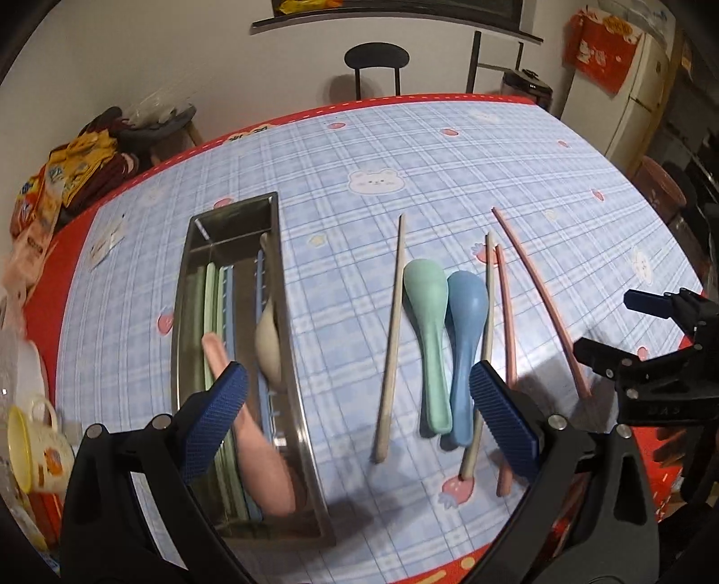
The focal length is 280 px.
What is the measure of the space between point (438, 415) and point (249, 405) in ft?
0.454

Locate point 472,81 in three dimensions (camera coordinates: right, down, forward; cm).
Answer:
(61.2, -113.0, 110.2)

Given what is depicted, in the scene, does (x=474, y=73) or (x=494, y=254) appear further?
(x=474, y=73)

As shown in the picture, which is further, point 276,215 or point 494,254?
point 494,254

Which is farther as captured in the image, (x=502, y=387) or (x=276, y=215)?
(x=276, y=215)

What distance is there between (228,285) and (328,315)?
0.103 m

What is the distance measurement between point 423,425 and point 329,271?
0.496 feet

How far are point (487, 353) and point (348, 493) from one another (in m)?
0.147

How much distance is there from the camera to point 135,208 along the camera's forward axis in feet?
1.080

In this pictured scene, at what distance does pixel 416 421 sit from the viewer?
0.584 feet

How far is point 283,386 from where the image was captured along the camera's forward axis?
0.175 metres

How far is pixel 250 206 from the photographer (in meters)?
0.246

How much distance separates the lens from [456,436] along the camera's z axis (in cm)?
15.8

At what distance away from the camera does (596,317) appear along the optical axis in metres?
0.207

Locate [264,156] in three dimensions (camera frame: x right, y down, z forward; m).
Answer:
(-0.140, -0.193, 0.357)

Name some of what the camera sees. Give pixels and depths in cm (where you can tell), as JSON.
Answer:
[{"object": "yellow mug", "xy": [31, 444]}, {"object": "beige spoon", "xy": [270, 359], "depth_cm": 17.5}, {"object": "blue spoon", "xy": [465, 324], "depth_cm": 20.1}, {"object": "black stool", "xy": [376, 57], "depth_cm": 77.6}, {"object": "beige chopstick", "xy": [392, 341], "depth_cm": 21.0}, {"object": "pink spoon", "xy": [265, 467], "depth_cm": 14.6}]

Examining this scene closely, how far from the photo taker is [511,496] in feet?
0.455

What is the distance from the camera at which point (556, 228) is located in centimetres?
26.8
